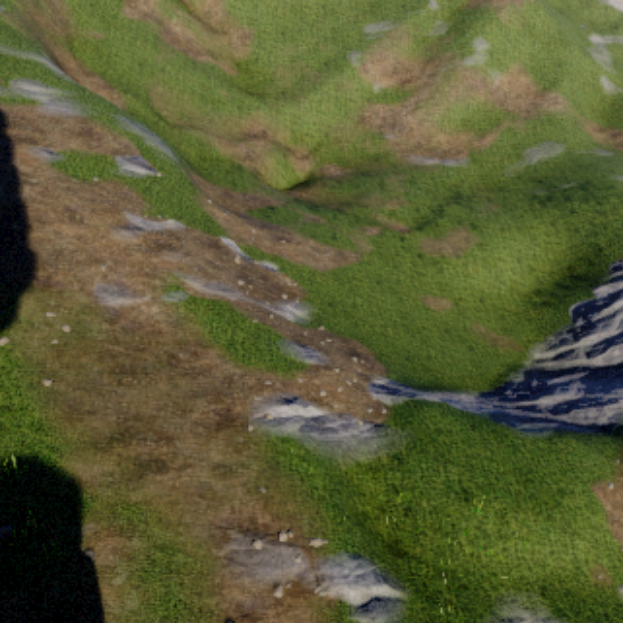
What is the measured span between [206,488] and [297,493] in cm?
255

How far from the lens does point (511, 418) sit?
24.5m

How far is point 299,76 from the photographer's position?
2109 inches

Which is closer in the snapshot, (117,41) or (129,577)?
(129,577)

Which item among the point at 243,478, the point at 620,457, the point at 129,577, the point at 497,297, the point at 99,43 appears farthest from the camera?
the point at 99,43

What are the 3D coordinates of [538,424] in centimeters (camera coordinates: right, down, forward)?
(941, 468, 2416)

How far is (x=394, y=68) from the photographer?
179 ft

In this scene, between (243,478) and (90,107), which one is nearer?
(243,478)

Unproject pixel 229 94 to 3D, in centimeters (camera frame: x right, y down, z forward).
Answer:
(-550, -1589, 4982)

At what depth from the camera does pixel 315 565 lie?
16254mm

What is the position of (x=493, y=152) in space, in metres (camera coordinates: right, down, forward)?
(14.93, -12.74, 49.56)

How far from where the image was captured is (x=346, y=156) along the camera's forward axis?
49.8m

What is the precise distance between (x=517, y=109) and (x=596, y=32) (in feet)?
64.5

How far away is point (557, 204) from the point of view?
42.8m

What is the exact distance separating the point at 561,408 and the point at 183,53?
39.0 metres

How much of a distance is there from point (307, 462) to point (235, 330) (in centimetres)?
701

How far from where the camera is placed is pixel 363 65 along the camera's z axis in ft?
178

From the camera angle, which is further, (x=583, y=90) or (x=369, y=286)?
(x=583, y=90)

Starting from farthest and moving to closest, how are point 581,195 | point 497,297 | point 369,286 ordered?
point 581,195 > point 497,297 > point 369,286

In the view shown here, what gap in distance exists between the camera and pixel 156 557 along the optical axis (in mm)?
15758

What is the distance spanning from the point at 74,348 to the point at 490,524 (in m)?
14.5

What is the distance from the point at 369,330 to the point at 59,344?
14013mm

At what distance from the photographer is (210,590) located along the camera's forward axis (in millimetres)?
15202
